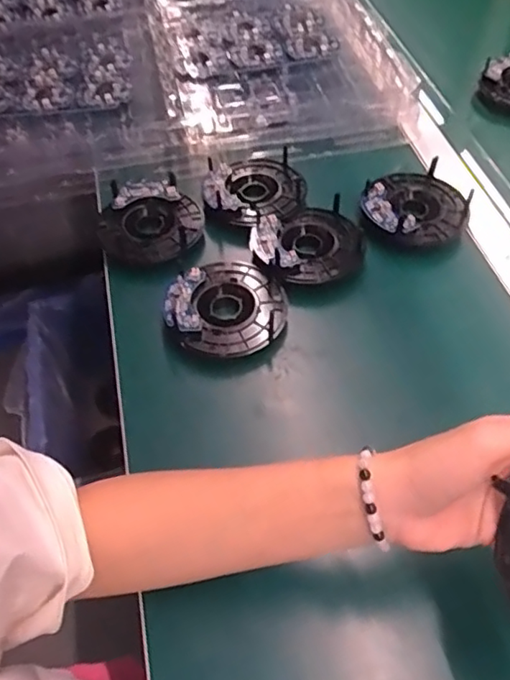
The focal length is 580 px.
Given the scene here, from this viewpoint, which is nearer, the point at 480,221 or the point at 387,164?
the point at 480,221

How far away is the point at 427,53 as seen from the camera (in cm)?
108.8

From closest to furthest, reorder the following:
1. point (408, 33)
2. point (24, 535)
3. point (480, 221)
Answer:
point (24, 535) < point (480, 221) < point (408, 33)

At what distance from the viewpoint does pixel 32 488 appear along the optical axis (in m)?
0.309

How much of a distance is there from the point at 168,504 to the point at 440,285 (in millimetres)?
306

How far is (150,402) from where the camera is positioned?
18.30 inches

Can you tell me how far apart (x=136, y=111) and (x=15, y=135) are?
138mm

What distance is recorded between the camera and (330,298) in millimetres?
506

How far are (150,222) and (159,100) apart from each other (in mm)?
192

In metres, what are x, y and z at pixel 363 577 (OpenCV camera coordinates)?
(0.069, 0.153, 0.370)

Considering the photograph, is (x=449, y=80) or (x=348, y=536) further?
(x=449, y=80)

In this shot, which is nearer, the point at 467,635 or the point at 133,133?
the point at 467,635

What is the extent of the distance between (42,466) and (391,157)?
50.6cm

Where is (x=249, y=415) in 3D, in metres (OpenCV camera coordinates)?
(-0.004, 0.057, 0.437)

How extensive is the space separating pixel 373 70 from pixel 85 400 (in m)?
0.730

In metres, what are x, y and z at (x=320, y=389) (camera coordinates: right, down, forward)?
(0.052, 0.039, 0.454)

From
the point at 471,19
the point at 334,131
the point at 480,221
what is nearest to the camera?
the point at 480,221

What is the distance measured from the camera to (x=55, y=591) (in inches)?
12.04

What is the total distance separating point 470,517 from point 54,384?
0.859 m

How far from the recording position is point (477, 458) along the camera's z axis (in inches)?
10.62

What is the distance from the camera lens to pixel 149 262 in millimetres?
524

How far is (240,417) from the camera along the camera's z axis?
438 mm

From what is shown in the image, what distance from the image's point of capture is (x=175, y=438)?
0.438m
